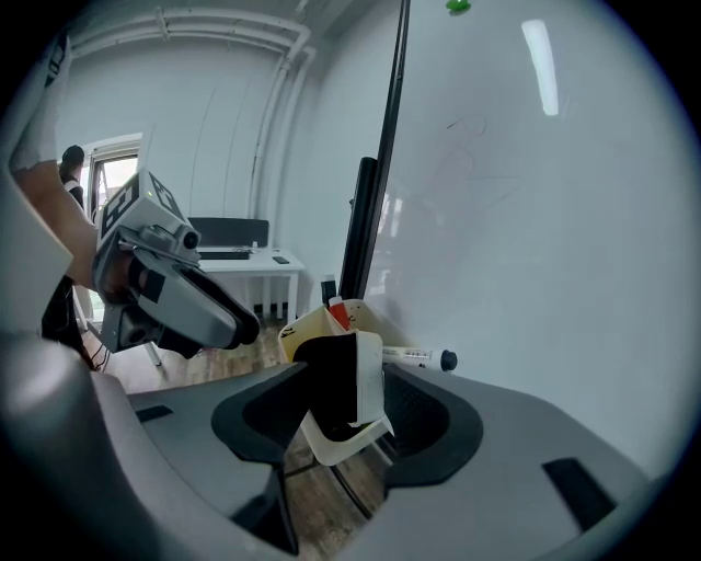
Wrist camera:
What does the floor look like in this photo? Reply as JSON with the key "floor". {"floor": "wood-look planks"}
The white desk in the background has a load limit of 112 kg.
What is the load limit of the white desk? 112 kg
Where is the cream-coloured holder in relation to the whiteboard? The cream-coloured holder is next to the whiteboard, by its lower left edge.
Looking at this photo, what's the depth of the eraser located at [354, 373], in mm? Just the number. 83
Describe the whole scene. A gripper holds a black and white object in front of a cream holder with markers, beside a whiteboard. On the left, someone's arm reaches in with another gray gripper device. Behind are a white desk, white walls with pipes, and a person near a bright opening.
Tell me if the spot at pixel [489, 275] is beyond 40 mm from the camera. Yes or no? yes
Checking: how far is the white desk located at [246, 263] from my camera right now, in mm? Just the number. 988
